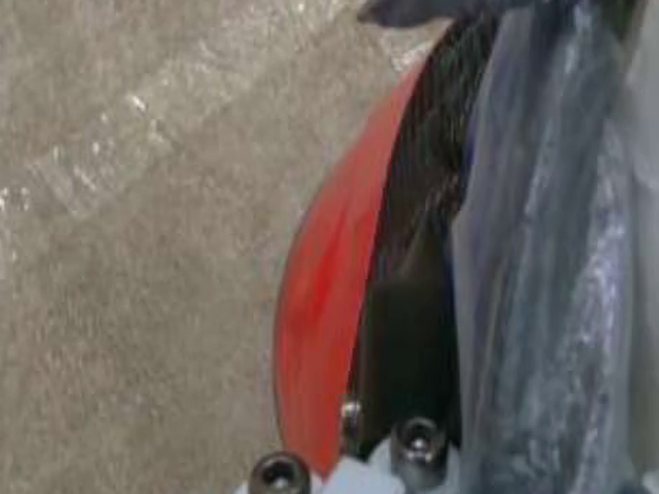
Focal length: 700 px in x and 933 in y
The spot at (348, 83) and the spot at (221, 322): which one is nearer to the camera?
The spot at (221, 322), I think.
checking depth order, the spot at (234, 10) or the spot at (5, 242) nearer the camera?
Looks like the spot at (5, 242).
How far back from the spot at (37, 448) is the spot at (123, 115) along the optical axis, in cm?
Roughly 7.8 centimeters.
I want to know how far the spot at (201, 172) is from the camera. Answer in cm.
I'd say 49.2 centimeters.
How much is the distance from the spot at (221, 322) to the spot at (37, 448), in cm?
I'd say 12.0 centimeters.
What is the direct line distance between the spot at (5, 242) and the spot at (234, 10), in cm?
Just about 20.9 centimeters.
